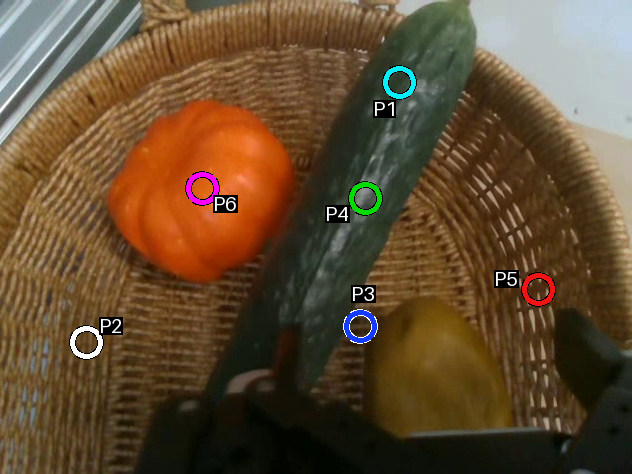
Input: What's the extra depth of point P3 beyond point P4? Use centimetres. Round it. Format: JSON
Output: {"value_cm": 7}
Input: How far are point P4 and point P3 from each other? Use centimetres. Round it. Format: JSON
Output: {"value_cm": 9}
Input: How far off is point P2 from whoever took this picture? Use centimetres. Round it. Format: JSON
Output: {"value_cm": 28}
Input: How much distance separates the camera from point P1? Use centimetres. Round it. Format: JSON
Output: {"value_cm": 21}
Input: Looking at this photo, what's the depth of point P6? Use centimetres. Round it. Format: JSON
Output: {"value_cm": 24}
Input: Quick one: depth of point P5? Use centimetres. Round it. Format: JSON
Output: {"value_cm": 26}
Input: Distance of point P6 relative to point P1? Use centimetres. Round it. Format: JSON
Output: {"value_cm": 9}
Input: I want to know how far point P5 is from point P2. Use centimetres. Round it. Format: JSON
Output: {"value_cm": 20}
